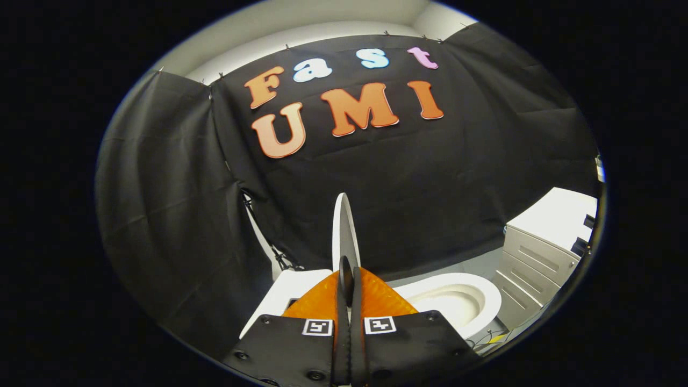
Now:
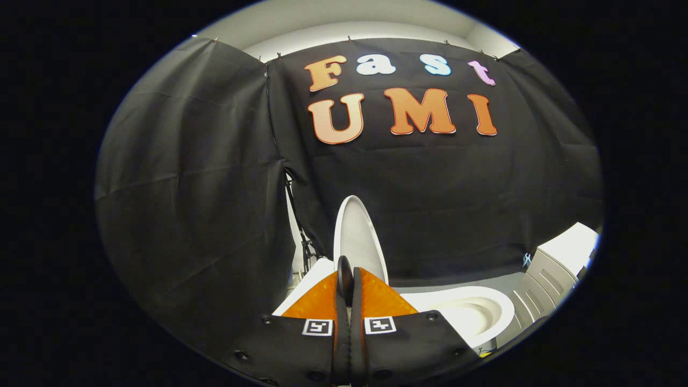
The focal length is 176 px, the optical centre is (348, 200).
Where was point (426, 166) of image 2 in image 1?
[375, 162]
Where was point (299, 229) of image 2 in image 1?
[269, 245]
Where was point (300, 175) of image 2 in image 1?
[258, 193]
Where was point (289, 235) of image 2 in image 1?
[261, 252]
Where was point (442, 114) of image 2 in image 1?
[382, 107]
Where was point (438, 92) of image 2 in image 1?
[376, 86]
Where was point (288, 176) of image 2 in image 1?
[246, 196]
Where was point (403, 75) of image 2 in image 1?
[340, 75]
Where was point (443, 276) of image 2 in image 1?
[423, 265]
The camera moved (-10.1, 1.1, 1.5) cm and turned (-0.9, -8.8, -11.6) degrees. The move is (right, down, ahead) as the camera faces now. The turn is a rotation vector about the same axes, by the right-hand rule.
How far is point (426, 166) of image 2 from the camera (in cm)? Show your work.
Same point in image 1: (375, 162)
Lens distortion: too large to triangulate
Estimated depth: about 95.3 cm
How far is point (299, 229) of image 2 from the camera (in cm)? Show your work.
Same point in image 1: (269, 245)
Lens distortion: too large to triangulate
Estimated depth: about 142.9 cm
